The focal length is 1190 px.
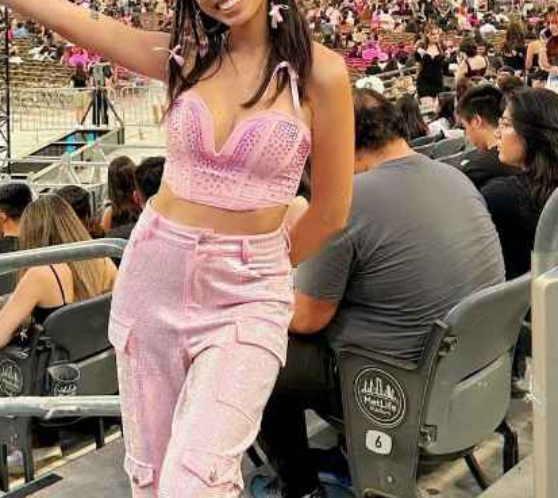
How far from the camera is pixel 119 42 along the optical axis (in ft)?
5.46

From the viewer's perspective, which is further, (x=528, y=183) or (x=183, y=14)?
(x=528, y=183)

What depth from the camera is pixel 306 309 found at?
239cm

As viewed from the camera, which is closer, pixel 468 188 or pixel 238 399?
pixel 238 399

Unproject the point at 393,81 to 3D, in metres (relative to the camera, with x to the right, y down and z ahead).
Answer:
(1.20, -1.74, 12.40)

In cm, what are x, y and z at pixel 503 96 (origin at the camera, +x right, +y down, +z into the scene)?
(79, -54, 421)

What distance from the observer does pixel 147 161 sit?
147 inches

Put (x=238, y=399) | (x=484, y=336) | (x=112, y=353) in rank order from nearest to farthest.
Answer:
(x=238, y=399), (x=484, y=336), (x=112, y=353)

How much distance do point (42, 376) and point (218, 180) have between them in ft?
5.27

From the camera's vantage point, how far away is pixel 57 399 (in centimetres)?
214

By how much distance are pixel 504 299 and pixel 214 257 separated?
939mm

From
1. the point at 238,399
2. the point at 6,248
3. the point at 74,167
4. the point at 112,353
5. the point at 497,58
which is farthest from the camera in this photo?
the point at 497,58

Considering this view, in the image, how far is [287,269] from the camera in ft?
5.18

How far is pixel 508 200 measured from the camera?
3.06m

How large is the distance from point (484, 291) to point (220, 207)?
862 millimetres

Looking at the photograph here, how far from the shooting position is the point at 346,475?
108 inches

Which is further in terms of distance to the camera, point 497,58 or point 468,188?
point 497,58

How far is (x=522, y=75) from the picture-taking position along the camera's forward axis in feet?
34.1

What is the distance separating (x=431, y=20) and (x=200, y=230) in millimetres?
17648

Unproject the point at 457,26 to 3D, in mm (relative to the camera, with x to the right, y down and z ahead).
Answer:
(2681, -3343, 17864)

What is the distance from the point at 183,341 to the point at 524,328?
179cm

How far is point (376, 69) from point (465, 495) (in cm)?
1041

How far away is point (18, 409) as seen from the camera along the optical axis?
2.12 metres
